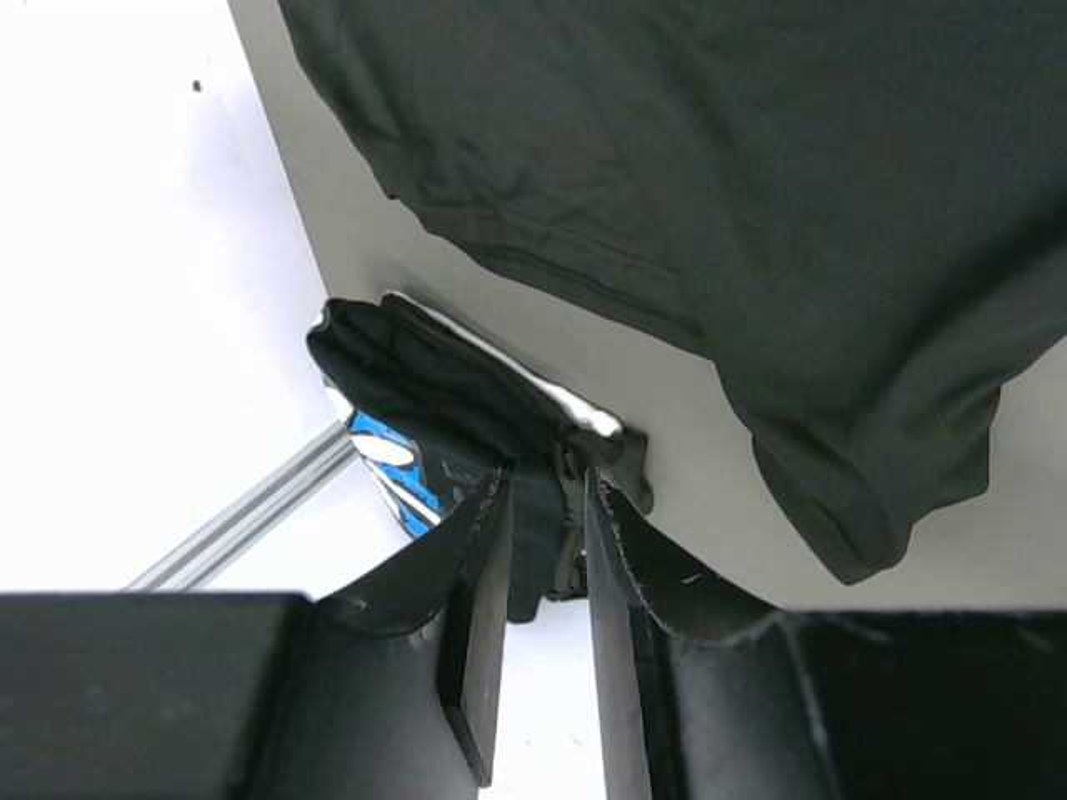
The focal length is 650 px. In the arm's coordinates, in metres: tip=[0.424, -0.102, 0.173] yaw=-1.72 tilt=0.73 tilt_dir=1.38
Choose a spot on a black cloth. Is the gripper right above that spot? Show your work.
Black cloth: pixel (812, 192)
Where the gripper would land: (836, 215)
Gap right in the picture ≈ -0.010 m
Gap up in the picture ≈ 0.005 m
Picture right, in the arm's axes = (cos(yaw), sin(yaw)) = (cos(-1.72), sin(-1.72)) = (-0.149, -0.989)
Picture up, in the arm's axes = (-sin(yaw), cos(yaw)) = (0.989, -0.149)
Move = gap right * picture right + gap up * picture up = -0.010 * (-0.149, -0.989) + 0.005 * (0.989, -0.149) = (0.006, 0.009) m
New position = tip + move = (0.424, -0.102) + (0.006, 0.009) = (0.430, -0.093) m
Length of the move = sqrt(0.006^2 + 0.009^2) = 0.011 m
Lined up (within 0.02 m)? 0.011 < 0.02, so yes
